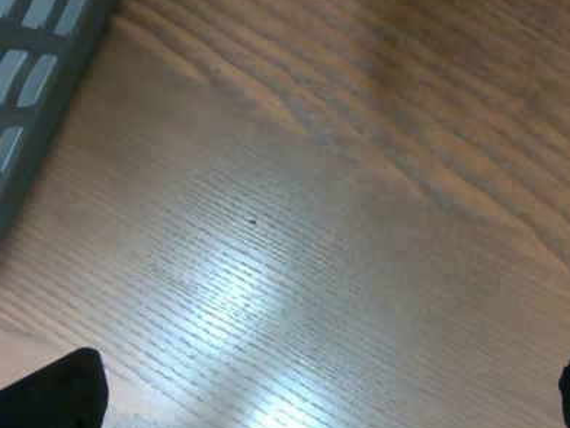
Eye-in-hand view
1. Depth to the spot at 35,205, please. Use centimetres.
About 28.4 cm
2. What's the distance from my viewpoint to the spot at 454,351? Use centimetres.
About 26.0 cm
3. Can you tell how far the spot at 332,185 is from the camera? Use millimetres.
About 255 mm
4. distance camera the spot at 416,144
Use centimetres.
About 24.5 cm
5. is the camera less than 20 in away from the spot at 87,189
Yes
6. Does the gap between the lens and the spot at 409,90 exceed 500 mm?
No
